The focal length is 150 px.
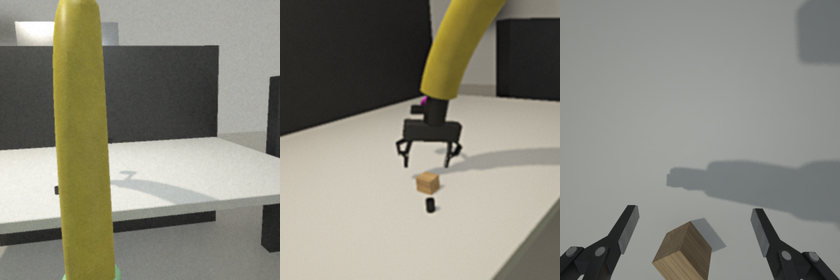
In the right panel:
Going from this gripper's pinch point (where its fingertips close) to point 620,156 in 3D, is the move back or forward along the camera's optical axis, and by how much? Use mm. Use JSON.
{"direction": "forward", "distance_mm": 33}

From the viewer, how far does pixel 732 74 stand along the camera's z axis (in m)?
0.11

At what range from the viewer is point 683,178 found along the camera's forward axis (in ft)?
0.46

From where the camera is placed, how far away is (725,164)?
130 millimetres

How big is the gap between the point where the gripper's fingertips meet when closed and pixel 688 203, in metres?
0.03

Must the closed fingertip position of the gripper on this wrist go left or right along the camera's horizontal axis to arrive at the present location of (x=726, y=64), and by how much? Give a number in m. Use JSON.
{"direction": "right", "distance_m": 0.023}

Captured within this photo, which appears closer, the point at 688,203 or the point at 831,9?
the point at 831,9

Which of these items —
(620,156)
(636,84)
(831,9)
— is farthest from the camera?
(620,156)

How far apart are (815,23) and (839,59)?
27 mm

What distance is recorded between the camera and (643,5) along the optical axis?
113 mm

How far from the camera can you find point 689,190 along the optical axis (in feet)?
0.47

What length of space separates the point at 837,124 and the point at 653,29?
0.15 m

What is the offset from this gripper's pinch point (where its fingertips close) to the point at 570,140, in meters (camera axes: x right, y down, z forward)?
(-0.131, -0.055, 0.041)

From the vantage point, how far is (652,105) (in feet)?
0.43

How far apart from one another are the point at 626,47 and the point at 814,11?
134mm

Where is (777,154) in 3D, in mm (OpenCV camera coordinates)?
(61, 12, 119)

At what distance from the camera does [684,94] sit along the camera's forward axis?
0.402 ft

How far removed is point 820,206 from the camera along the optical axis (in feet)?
0.40

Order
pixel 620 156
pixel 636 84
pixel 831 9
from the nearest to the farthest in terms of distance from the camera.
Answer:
pixel 831 9, pixel 636 84, pixel 620 156

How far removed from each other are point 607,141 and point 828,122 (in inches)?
7.30

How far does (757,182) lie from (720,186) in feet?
0.10

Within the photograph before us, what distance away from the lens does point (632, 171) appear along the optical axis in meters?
0.15

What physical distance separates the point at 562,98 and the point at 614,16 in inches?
3.59

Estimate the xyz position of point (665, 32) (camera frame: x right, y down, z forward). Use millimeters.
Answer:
(-26, -81, 114)

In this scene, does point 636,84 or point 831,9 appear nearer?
point 831,9

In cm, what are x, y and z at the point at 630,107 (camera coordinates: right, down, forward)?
(-6.2, -2.9, 13.5)
